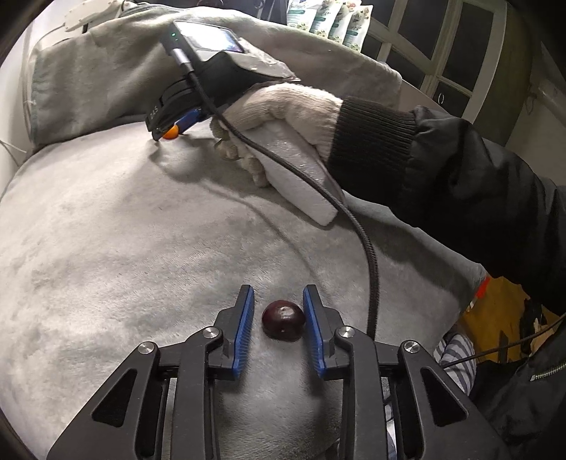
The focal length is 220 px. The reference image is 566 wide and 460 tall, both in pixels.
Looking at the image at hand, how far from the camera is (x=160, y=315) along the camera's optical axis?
105 mm

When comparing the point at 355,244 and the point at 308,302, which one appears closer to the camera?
the point at 308,302

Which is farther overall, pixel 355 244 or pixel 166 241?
pixel 355 244

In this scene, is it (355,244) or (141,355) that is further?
(355,244)

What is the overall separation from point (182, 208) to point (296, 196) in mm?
95

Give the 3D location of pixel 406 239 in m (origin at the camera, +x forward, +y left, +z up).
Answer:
(0.202, -0.136, -0.005)

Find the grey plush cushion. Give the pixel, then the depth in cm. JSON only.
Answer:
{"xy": [124, 248], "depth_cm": 12.7}

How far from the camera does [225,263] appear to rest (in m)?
0.139

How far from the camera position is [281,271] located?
0.474 feet

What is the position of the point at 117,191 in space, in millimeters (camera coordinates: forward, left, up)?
(164, 154, 42)

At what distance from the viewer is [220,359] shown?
6.9 cm

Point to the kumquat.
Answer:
(171, 133)

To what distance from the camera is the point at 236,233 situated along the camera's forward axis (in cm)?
16.0

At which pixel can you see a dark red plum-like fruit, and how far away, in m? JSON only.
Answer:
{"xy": [283, 320], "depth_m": 0.108}

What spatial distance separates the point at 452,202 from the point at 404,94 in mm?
574

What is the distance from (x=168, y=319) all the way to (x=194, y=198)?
10.7cm

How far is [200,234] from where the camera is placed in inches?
5.95

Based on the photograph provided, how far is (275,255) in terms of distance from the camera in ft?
0.501

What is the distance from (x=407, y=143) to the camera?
123 millimetres

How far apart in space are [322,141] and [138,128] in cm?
28.6
